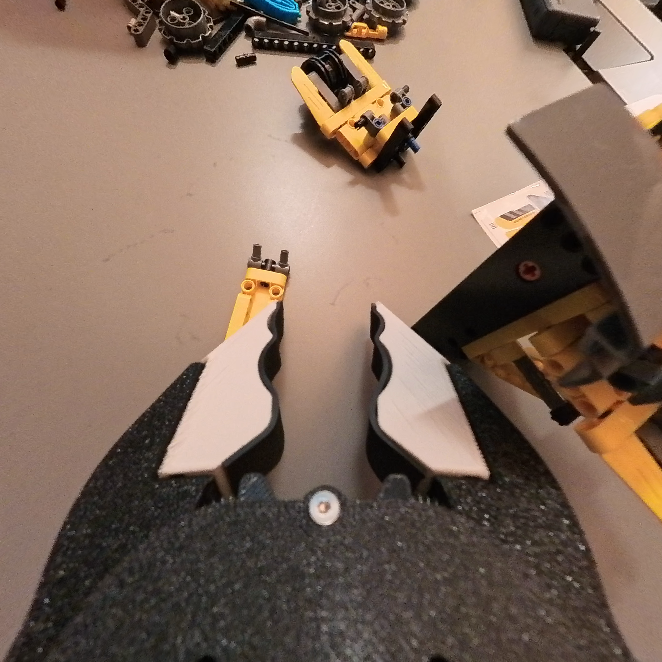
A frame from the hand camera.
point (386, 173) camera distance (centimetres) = 21
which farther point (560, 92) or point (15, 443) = point (560, 92)
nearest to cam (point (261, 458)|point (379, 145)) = point (261, 458)
